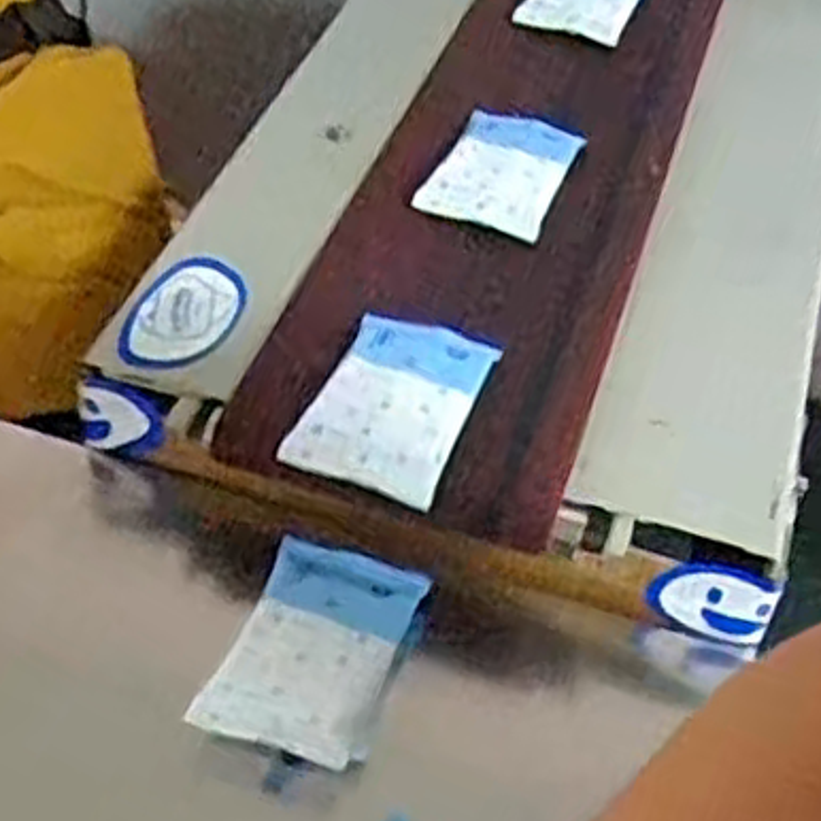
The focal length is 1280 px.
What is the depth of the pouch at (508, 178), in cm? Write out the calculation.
Edge pixels: (524, 117), (470, 226)
Real size: about 8.7 cm
Size in the image = sqrt((524 - 470)^2 + (226 - 117)^2) = 122 px
Distance = focal length * real size / size in the image = 1280 * 8.7 / 122 = 91.3 cm
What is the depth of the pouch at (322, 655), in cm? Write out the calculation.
Edge pixels: (348, 551), (268, 752)
Real size: about 11.8 cm
Size in the image = sqrt((348 - 268)^2 + (752 - 551)^2) = 216 px
Distance = focal length * real size / size in the image = 1280 * 11.8 / 216 = 69.9 cm
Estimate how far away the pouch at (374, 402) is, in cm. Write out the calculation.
Edge pixels: (426, 324), (350, 487)
Real size: about 10.3 cm
Size in the image = sqrt((426 - 350)^2 + (487 - 324)^2) = 180 px
Distance = focal length * real size / size in the image = 1280 * 10.3 / 180 = 73.2 cm
